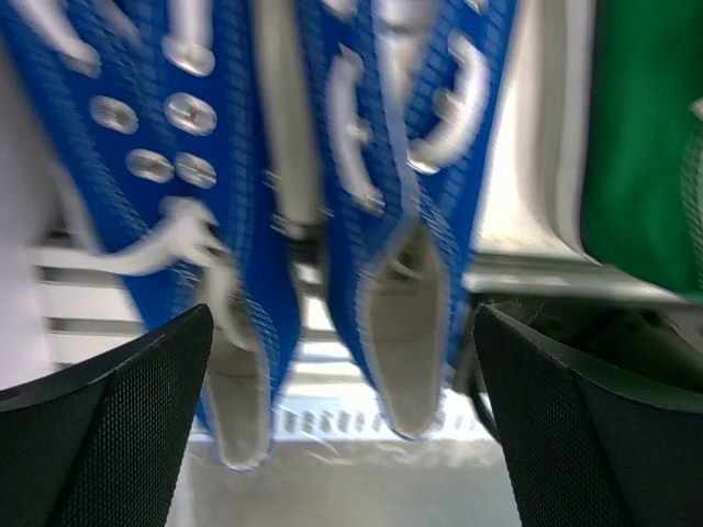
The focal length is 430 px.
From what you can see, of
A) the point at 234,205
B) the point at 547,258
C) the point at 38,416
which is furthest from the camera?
the point at 547,258

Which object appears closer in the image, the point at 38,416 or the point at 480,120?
the point at 38,416

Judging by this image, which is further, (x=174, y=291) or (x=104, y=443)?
(x=174, y=291)

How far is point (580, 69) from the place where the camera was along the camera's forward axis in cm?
15.5

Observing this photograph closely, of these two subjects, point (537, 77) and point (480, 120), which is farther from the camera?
point (537, 77)

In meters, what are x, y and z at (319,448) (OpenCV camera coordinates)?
(-0.021, 0.117, 0.274)

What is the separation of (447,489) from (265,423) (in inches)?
8.48

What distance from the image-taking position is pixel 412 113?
126 millimetres

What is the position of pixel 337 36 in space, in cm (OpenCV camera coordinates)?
(-0.4, -6.2, 11.5)

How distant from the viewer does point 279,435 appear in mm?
263

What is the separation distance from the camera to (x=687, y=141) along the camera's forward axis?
5.75 inches

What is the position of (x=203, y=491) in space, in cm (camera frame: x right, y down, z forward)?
(-9.8, 14.9, 28.2)

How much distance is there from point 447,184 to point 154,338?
9.9 cm

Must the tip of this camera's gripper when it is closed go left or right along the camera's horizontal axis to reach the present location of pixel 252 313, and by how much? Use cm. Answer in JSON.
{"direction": "left", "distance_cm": 3.1}

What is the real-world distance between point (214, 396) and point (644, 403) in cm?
13.6

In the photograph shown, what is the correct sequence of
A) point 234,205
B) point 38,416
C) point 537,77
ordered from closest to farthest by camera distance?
point 38,416 → point 234,205 → point 537,77

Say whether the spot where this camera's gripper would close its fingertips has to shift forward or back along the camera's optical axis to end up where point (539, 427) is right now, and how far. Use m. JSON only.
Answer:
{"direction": "back", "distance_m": 0.047}

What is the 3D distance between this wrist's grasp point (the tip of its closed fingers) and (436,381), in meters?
0.044

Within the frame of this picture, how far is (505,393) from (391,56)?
101mm

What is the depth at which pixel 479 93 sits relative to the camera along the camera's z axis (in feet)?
0.426

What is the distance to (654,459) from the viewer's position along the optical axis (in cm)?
6.4

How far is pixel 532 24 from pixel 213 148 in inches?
5.10

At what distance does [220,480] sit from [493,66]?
28.0 cm

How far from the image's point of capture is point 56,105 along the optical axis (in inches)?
5.01

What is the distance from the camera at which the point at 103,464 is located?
0.278 feet

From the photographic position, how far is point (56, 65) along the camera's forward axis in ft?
0.398

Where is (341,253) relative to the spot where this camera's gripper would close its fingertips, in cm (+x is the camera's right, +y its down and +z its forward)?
(-0.1, -2.3, 0.2)
